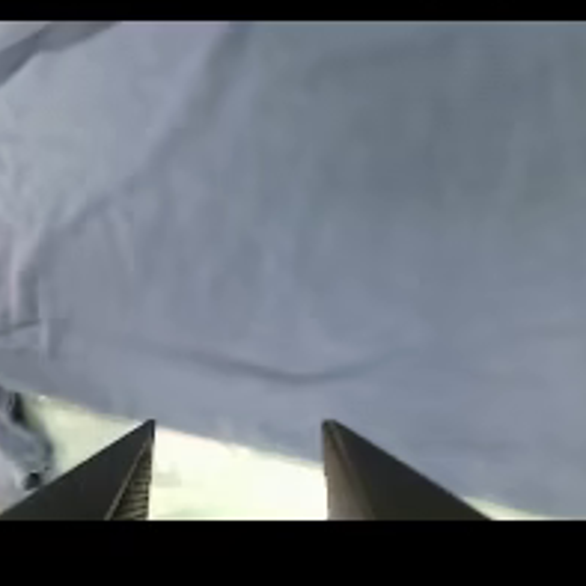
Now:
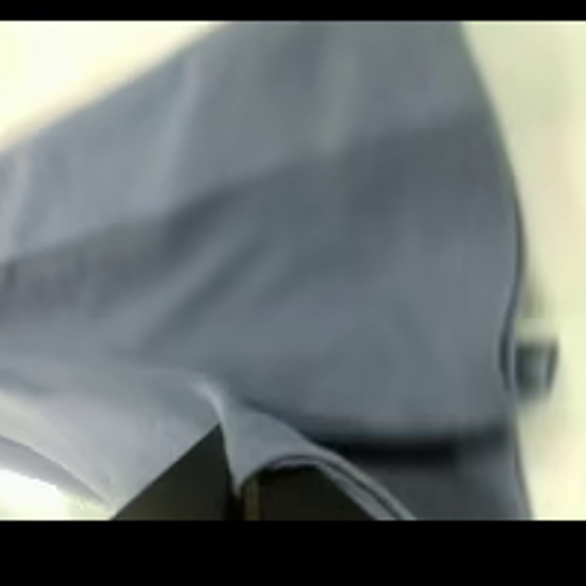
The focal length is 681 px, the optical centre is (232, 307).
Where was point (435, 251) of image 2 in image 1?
out of view
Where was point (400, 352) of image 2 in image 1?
out of view
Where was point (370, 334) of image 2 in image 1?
out of view
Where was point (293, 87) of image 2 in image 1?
out of view
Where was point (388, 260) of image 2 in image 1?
out of view
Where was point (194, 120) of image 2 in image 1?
out of view
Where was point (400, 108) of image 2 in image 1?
out of view
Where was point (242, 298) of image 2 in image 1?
out of view
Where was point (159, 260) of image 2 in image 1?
out of view
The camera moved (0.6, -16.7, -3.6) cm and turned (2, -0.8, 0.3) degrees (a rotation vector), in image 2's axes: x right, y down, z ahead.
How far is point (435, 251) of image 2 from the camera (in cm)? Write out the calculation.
In image 1: out of view, so can't triangulate
Depth by eye ~ 20.8 cm
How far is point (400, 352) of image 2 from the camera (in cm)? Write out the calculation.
In image 1: out of view, so can't triangulate
Depth by eye ~ 22.4 cm
